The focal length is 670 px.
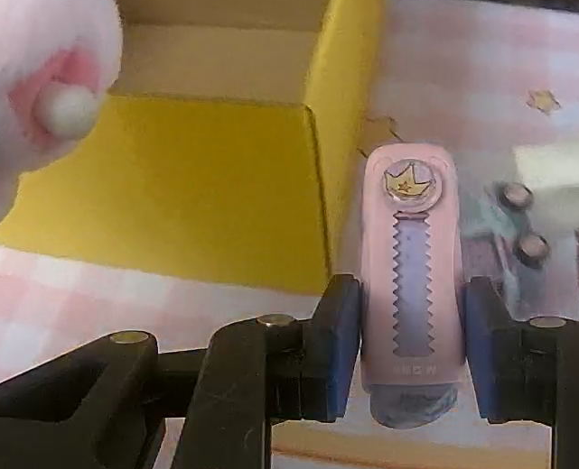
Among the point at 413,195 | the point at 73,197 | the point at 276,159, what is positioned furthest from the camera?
the point at 73,197

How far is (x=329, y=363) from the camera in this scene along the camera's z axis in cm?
9.9

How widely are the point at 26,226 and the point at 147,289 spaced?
0.07 metres

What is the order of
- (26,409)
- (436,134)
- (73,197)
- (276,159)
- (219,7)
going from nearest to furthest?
(26,409) → (276,159) → (73,197) → (436,134) → (219,7)

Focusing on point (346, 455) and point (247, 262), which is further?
point (247, 262)

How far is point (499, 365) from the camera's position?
0.318 ft

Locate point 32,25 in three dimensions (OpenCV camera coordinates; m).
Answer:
(-0.059, -0.044, 0.138)

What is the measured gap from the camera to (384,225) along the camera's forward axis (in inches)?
5.88

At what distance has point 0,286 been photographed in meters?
0.34

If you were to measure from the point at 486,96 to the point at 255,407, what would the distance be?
354mm

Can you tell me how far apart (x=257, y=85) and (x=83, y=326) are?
18.9 cm

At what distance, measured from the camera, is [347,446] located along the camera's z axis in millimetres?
272

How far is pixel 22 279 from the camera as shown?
342 millimetres

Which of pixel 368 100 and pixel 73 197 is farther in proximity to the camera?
pixel 368 100

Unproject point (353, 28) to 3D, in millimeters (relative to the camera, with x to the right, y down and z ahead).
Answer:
(29, -96, 303)

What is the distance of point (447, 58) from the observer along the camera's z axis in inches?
16.52

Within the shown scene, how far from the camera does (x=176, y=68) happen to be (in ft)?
1.44

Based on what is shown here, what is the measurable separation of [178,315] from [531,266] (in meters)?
0.16

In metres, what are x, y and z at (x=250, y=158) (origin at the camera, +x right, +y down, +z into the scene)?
(-0.015, -0.028, 0.253)

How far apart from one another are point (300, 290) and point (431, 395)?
184 mm

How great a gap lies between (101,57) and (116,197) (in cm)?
14.4

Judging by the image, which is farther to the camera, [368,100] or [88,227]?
[368,100]

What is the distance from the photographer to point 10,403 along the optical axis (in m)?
0.08
